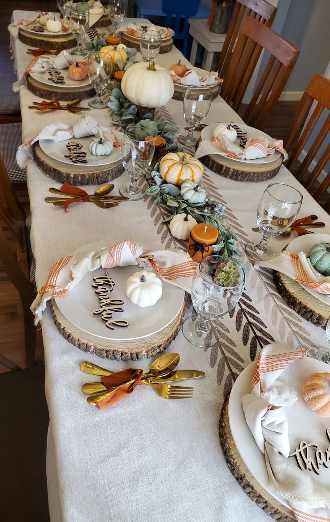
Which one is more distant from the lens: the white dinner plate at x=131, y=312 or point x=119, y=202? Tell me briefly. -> Point x=119, y=202.
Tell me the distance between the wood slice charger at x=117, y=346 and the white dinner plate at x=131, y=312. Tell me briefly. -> My estimate is 8.1 cm.
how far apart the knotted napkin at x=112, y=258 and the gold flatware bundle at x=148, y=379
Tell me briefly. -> ~26.5 cm
